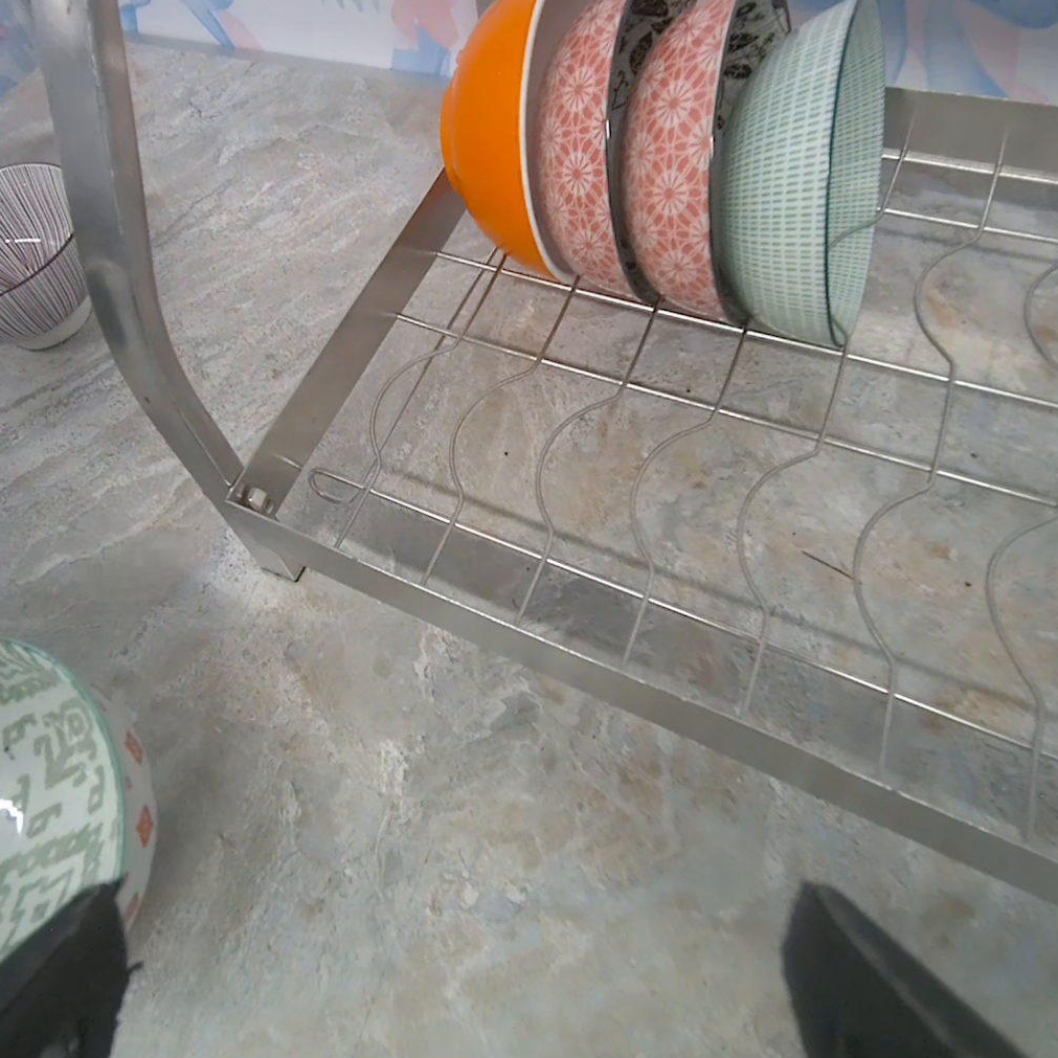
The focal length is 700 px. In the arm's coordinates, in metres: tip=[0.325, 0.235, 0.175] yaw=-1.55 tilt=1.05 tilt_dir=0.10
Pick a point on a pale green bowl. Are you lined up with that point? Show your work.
Pale green bowl: at (801, 176)
Going straight down, the gripper lands at: (522, 976)
Gap right in the picture ≈ 0.109 m
Gap up in the picture ≈ 0.200 m
Picture right, in the arm's axes = (cos(yaw), sin(yaw)) = (cos(-1.55), sin(-1.55)) = (0.021, -1.000)
Picture up, in the arm's axes = (-sin(yaw), cos(yaw)) = (1.000, 0.021)
Move = gap right * picture right + gap up * picture up = 0.109 * (0.021, -1.000) + 0.200 * (1.000, 0.021) = (0.202, -0.105) m
Target = tip + move = (0.325, 0.235) + (0.202, -0.105) = (0.527, 0.130) m
Distance to move = sqrt(0.202^2 + (-0.105)^2) = 0.228 m
Lined up (within 0.02 m)? 0.228 >= 0.02, so no
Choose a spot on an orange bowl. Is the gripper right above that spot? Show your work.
Orange bowl: at (522, 28)
Going straight down, the gripper lands at: (522, 976)
Gap right in the picture ≈ 0.025 m
Gap up in the picture ≈ 0.265 m
Picture right, in the arm's axes = (cos(yaw), sin(yaw)) = (cos(-1.55), sin(-1.55)) = (0.021, -1.000)
Picture up, in the arm's axes = (-sin(yaw), cos(yaw)) = (1.000, 0.021)
Move = gap right * picture right + gap up * picture up = 0.025 * (0.021, -1.000) + 0.265 * (1.000, 0.021) = (0.266, -0.019) m
Target = tip + move = (0.325, 0.235) + (0.266, -0.019) = (0.591, 0.216) m
Distance to move = sqrt(0.266^2 + (-0.019)^2) = 0.267 m
Lined up (within 0.02 m)? 0.267 >= 0.02, so no
